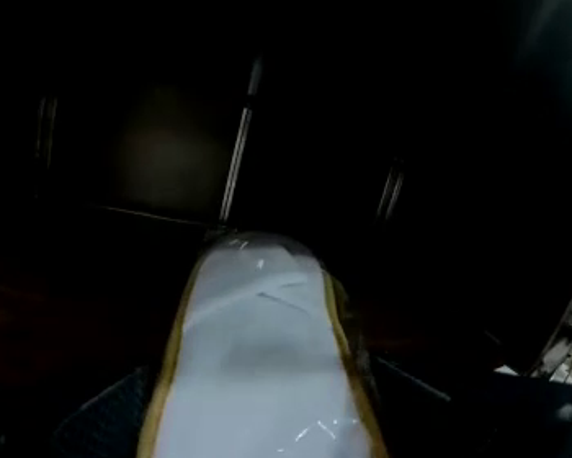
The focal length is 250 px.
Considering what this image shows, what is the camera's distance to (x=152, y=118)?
0.365m

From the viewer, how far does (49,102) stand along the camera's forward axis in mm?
293

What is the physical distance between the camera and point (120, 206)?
1.260 ft

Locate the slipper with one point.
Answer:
(259, 383)

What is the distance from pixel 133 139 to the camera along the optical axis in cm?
36.4

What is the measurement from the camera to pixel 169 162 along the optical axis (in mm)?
394

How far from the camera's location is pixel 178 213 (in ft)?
1.385

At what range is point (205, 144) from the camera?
40.6 centimetres

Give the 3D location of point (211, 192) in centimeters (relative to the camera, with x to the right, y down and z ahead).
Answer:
(-13.3, -6.8, 43.1)

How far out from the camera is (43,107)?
11.33 inches
